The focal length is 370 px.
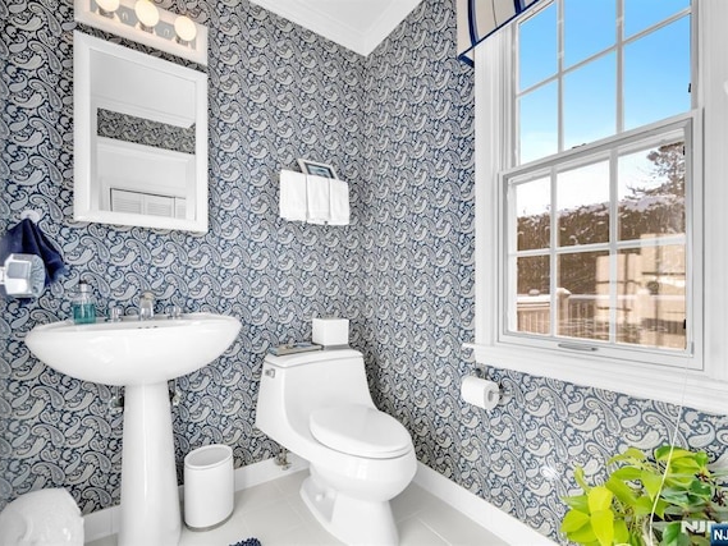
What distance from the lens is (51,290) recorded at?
1356 mm

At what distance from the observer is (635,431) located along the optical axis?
113 centimetres

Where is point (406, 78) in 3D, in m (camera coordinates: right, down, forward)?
(0.22, -1.02, 1.95)

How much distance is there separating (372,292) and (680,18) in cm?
160

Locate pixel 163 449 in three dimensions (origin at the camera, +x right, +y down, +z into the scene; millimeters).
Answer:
(-759, 665, 1362)

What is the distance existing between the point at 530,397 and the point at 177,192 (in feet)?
5.46

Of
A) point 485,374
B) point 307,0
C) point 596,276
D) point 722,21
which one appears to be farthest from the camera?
point 307,0

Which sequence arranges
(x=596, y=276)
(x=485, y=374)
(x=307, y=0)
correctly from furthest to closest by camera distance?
(x=307, y=0) → (x=485, y=374) → (x=596, y=276)

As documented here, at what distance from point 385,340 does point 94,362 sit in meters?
1.37

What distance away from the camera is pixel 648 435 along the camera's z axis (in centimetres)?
111

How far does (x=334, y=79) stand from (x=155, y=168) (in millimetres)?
1147

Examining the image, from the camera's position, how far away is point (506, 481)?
149 centimetres

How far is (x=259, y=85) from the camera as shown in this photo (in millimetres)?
1867

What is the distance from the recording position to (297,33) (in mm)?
2002

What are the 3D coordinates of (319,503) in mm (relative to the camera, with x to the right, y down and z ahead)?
(-198, 997, 1594)

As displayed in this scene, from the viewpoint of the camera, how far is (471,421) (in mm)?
1622

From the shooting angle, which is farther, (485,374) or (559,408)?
(485,374)

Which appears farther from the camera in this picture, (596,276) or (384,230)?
(384,230)

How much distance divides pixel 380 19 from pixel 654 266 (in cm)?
185

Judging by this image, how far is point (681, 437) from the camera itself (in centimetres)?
105

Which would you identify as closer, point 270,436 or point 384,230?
point 270,436

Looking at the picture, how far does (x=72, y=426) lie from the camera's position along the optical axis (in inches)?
54.9

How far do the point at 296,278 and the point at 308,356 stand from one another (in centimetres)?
44
